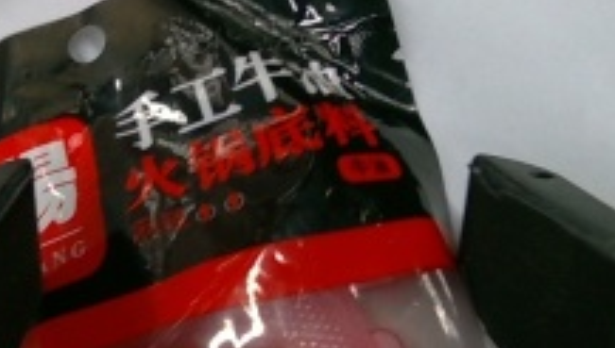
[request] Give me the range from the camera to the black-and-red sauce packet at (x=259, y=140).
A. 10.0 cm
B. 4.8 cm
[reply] A
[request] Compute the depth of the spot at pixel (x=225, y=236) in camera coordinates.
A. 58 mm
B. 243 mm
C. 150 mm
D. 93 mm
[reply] D
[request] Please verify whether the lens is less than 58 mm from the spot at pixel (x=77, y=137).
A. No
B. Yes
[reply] A
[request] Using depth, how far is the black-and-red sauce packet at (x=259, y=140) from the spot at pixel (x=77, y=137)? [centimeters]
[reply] 3.1 cm
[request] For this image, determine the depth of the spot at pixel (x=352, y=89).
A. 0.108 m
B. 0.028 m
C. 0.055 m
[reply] A
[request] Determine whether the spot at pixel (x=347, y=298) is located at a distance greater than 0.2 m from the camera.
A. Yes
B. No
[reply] B
